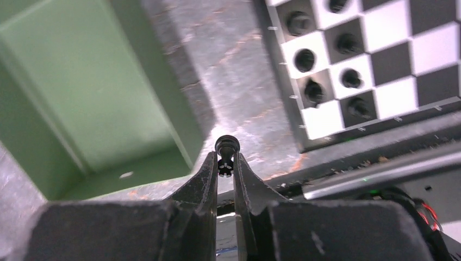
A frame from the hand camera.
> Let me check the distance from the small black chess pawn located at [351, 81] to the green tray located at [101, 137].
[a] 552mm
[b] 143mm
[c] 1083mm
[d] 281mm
d
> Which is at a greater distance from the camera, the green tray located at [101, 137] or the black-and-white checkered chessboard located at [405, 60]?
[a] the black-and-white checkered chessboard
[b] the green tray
b
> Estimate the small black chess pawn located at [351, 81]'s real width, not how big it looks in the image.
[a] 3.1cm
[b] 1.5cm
b
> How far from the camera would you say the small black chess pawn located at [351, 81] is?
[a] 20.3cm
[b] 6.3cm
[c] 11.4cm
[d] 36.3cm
a
